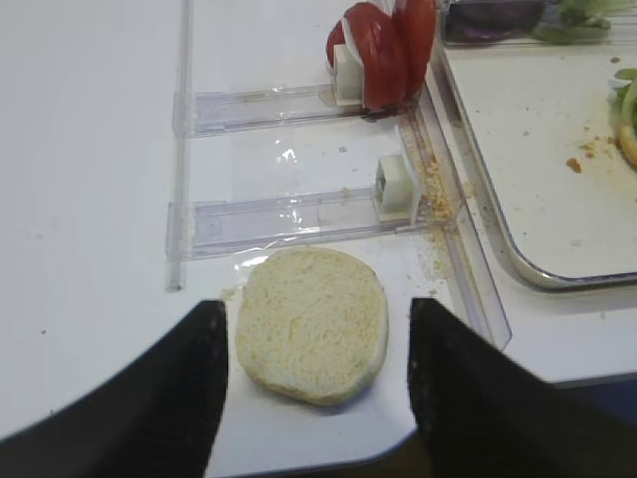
The surface at [227, 410] and the surface at [185, 227]: how much farther off is the second one?
a) 3 cm
b) 1 cm
c) 6 cm
c

Of the surface at [65, 140] and the surface at [127, 401], which one is farther from the camera?
a) the surface at [65, 140]
b) the surface at [127, 401]
a

I'd like to know which is nearer the camera: the surface at [230, 200] or the surface at [431, 346].
a) the surface at [431, 346]
b) the surface at [230, 200]
a

Let me know the depth of the surface at [35, 165].
a) 36 cm
b) 9 cm
c) 14 cm
d) 22 cm
a

how far the surface at [185, 227] from the surface at [127, 401]
a) 26 cm
b) 6 cm
c) 13 cm
a

